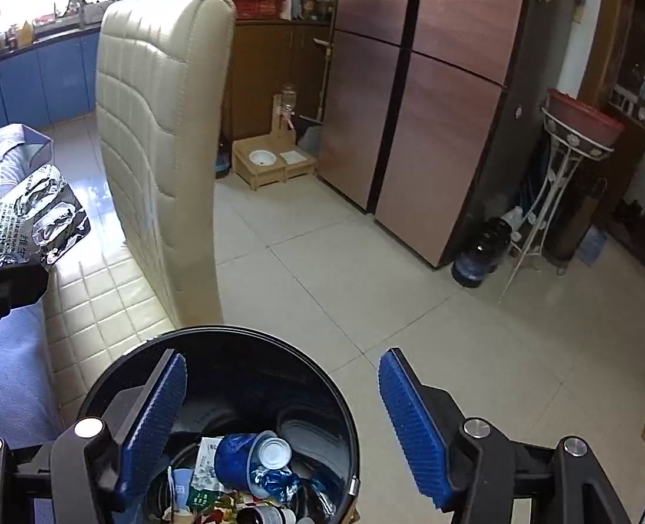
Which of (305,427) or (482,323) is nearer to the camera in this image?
(305,427)

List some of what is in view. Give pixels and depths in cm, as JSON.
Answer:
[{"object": "small dark bottle", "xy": [268, 520], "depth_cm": 33.6}, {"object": "bin", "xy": [344, 431], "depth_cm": 26.6}, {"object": "blue cup", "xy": [250, 454], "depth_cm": 35.7}]

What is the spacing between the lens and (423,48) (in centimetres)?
111.3

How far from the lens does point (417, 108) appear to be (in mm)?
1252

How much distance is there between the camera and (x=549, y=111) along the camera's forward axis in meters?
1.081

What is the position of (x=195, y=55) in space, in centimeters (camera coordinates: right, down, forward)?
(-9.7, -16.7, 24.5)

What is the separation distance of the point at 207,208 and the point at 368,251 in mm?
1216

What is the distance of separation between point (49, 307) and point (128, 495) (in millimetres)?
696

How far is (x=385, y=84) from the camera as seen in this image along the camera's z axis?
51.83 inches

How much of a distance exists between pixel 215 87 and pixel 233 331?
0.214 m

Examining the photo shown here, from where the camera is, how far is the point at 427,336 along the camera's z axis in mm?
1235

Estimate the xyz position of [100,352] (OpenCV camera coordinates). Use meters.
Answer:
(-0.373, 0.154, 0.520)

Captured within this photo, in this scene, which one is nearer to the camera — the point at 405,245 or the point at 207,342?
the point at 207,342

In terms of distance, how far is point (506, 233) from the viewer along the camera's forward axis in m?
1.455

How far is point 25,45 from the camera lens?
1.884 m

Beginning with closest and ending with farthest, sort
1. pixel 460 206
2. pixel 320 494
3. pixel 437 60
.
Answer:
pixel 320 494 → pixel 437 60 → pixel 460 206

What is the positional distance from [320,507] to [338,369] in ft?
2.378

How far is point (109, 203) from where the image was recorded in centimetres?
158.3
